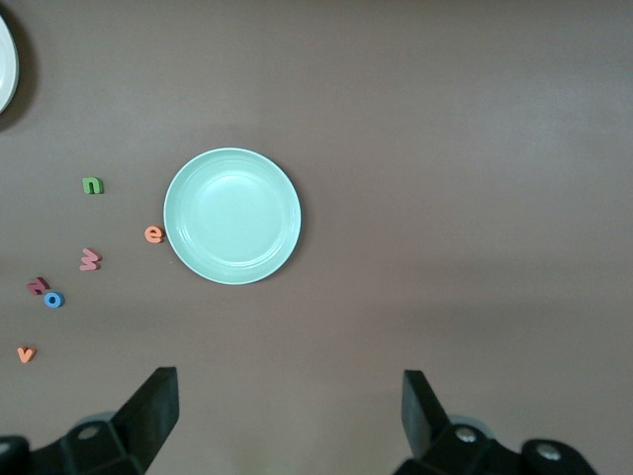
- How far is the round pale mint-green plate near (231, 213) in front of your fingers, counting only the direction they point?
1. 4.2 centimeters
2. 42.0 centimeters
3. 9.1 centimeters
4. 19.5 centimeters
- 2.
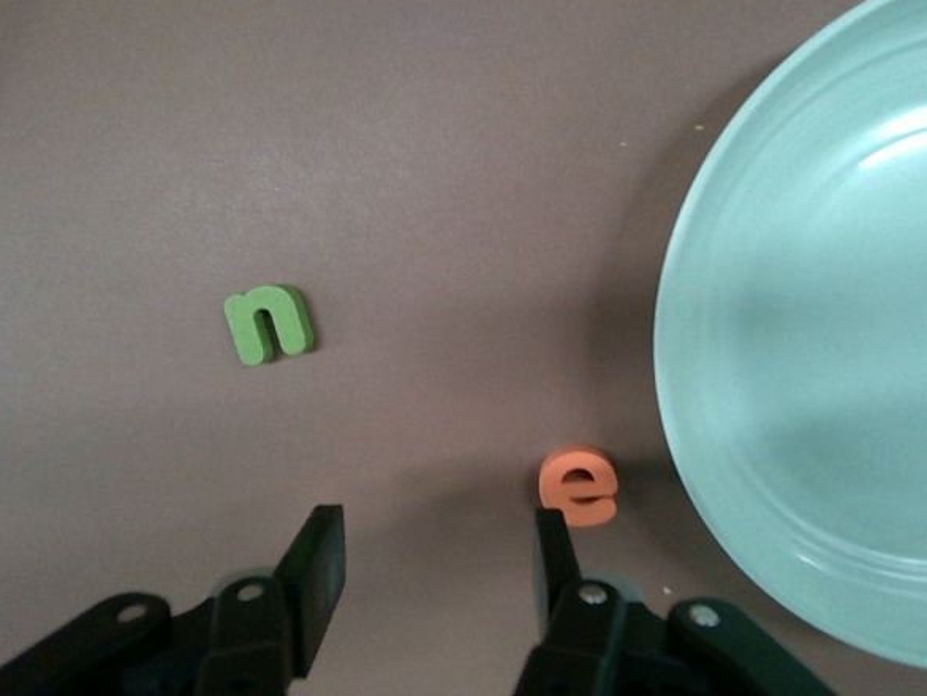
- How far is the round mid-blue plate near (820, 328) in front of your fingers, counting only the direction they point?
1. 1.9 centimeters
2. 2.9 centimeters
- 2.
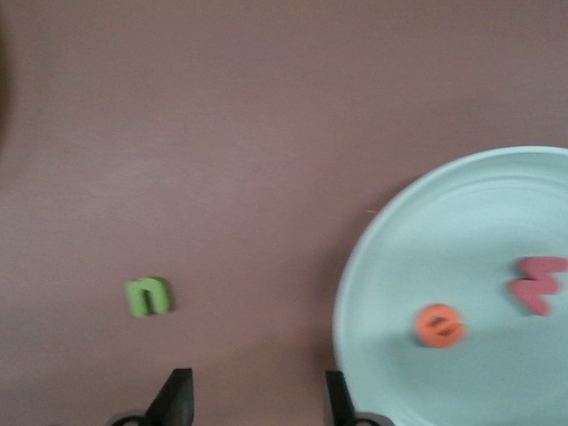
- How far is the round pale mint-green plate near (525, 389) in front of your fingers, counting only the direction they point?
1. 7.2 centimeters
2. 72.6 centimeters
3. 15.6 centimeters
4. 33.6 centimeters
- 1.
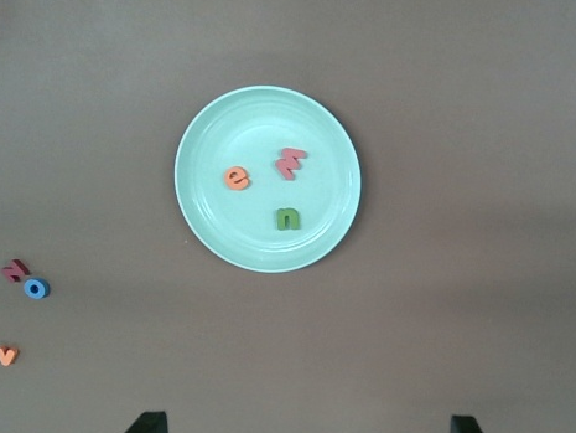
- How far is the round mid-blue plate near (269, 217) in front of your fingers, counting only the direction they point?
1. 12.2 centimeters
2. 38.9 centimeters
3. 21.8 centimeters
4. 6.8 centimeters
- 2.
